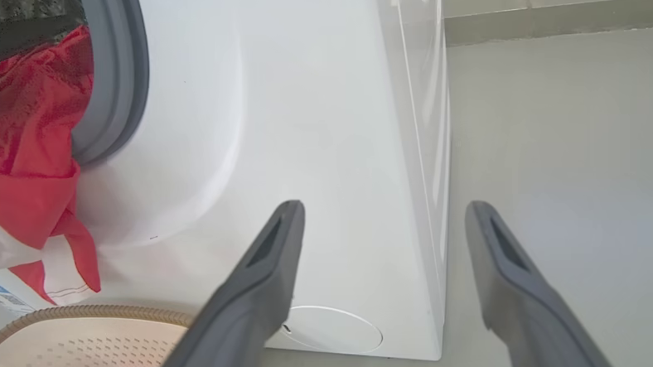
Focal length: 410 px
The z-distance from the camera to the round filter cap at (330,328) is 39.6 centimetres.
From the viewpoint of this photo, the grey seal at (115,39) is 22.8 centimetres away.
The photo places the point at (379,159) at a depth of 21.9 centimetres.
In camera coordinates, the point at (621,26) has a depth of 70.8 centimetres.
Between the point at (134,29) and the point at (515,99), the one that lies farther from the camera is the point at (515,99).
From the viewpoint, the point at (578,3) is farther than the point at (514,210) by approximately 18.2 centimetres.
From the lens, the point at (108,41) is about 22.8 centimetres away.
